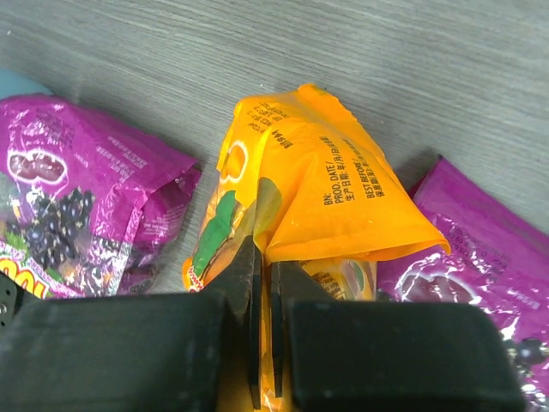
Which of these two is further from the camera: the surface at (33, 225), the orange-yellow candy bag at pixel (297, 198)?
surface at (33, 225)

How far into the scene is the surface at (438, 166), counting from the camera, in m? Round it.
0.20

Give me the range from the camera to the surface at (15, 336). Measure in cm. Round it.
3

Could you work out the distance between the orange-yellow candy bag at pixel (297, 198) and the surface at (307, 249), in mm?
19

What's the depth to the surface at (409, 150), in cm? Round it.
22

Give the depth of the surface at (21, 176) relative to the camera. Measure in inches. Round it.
9

